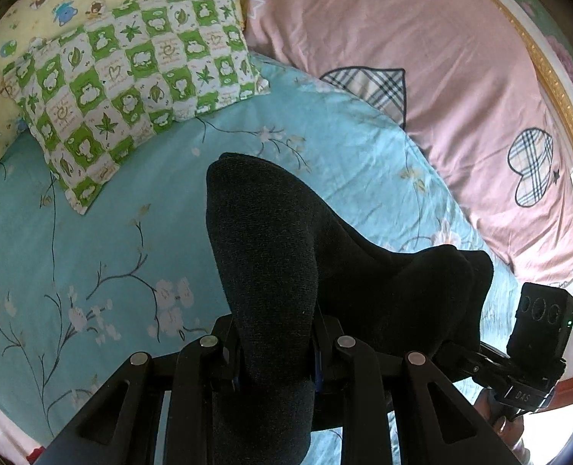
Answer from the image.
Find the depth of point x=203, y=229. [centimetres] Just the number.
23.8
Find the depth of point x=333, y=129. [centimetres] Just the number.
33.6
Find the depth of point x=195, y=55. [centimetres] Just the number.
21.2
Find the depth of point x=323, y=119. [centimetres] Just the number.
33.4
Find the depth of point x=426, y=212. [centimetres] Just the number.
36.2
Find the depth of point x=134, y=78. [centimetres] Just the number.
17.8
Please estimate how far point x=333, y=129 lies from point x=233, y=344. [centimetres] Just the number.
34.0
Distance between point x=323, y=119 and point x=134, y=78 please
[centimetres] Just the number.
27.5
